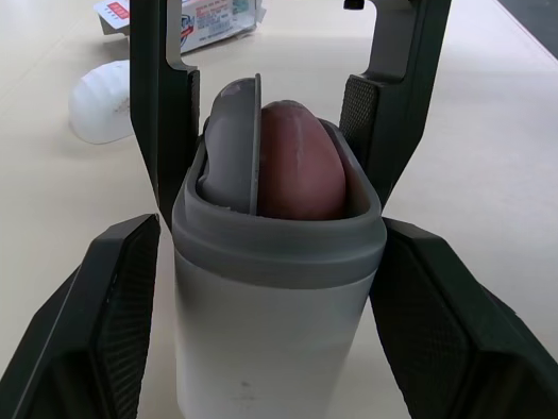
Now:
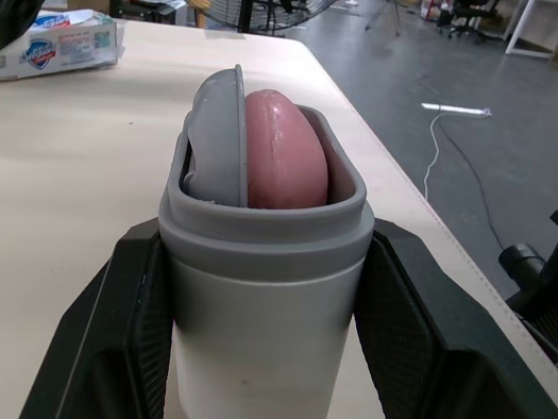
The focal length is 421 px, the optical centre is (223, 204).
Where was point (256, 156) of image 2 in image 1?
moved
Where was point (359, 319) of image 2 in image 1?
on the gripper
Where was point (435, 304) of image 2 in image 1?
on the gripper
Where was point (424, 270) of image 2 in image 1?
on the gripper
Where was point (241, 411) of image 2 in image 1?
moved
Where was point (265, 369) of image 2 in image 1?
moved
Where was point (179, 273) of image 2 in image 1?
on the gripper
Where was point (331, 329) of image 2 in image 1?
on the gripper
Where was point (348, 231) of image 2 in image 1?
on the gripper
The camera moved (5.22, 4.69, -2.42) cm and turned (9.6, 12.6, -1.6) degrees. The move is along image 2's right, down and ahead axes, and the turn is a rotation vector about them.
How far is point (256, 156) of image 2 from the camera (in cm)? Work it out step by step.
In image 1: it moved, so can't triangulate
Estimated depth ≈ 7.9 cm
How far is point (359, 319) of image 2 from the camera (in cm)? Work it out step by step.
In image 1: it moves with the camera, so can't triangulate
Estimated depth ≈ 8.6 cm
